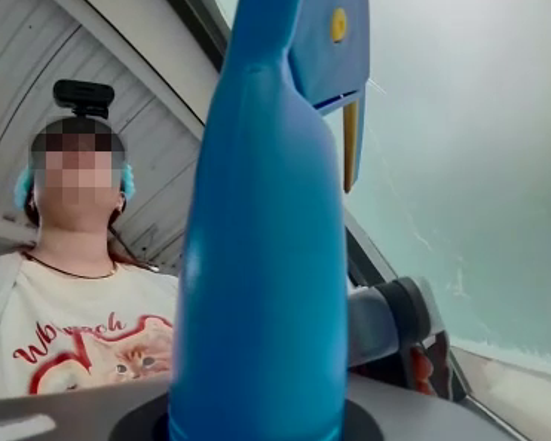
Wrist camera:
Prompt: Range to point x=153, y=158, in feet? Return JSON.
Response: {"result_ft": 5.9}

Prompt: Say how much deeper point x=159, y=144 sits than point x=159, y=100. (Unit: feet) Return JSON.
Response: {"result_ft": 0.9}

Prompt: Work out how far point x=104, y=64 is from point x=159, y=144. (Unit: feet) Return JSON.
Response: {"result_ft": 2.6}

